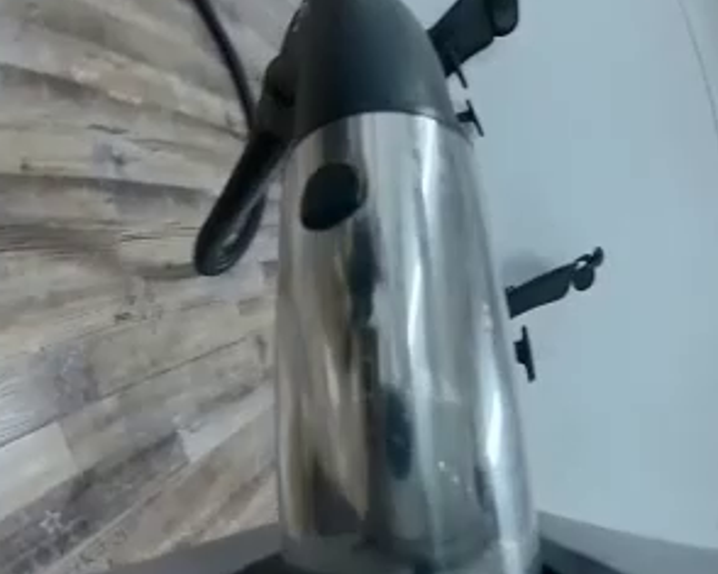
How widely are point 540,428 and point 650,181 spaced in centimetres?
163.2

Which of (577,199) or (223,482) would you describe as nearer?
(223,482)

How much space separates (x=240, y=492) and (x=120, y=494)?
329 mm

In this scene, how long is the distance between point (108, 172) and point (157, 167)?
4.59 inches

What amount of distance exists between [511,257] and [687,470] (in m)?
1.89

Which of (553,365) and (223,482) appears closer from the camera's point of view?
(223,482)

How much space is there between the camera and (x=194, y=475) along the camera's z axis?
701mm

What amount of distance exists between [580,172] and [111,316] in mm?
2190

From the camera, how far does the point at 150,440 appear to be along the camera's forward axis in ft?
2.05

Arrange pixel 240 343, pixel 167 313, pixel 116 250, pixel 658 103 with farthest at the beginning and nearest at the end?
pixel 658 103
pixel 240 343
pixel 167 313
pixel 116 250

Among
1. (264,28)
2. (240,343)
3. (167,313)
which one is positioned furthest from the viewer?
(264,28)

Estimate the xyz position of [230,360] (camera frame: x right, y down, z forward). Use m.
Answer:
(-0.308, 0.170, 0.863)

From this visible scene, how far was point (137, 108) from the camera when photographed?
67.4 centimetres

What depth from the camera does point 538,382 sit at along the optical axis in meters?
2.03

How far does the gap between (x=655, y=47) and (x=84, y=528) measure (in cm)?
302.1

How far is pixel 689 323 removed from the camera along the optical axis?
65.86 inches

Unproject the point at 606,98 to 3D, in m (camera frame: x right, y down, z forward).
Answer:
(1.360, -1.113, 1.741)

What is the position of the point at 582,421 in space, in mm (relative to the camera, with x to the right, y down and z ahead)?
(1376, 819, 1947)

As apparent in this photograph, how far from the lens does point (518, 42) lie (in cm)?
188.3

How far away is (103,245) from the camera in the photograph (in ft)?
1.97

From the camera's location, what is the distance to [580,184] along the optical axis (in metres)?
1.85

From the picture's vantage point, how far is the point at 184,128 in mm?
790

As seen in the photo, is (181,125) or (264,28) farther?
(264,28)
